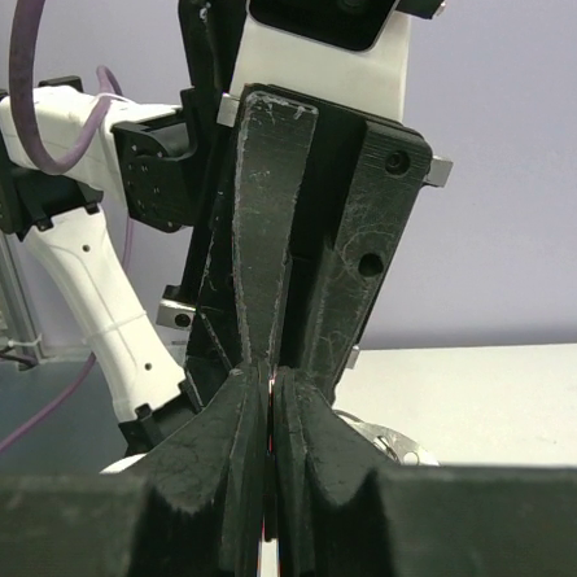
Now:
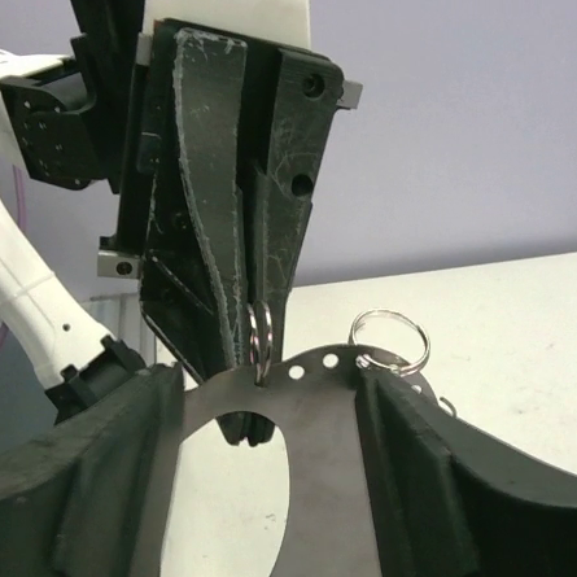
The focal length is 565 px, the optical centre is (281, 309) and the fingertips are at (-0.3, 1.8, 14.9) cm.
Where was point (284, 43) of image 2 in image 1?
[374, 114]
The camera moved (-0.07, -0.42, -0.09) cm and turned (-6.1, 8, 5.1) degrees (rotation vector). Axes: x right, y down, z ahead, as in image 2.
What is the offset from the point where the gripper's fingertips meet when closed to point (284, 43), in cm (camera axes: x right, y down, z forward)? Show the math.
In image 1: (374, 114)
Lens distortion: small
With the camera's turn undone = (374, 114) rotated by (6.1, -8, -5.1) degrees = (276, 42)
Parallax in x = 276 - 284 = -8 px, too small to triangulate
Estimated depth ≈ 18.6 cm
Right of the camera = (x - centre x) × depth / focal length = (284 - 281) × 18.6 / 565 = 0.1 cm
Down from the camera = (y - centre y) × depth / focal length = (43 - 309) × 18.6 / 565 = -8.8 cm
From the fingertips = (right, down, depth) - fingertips = (0.1, -8.8, 18.6) - (-0.3, 1.8, 14.9) = (0.4, -10.6, 3.7) cm
Would the fingertips close on that exact spot? no
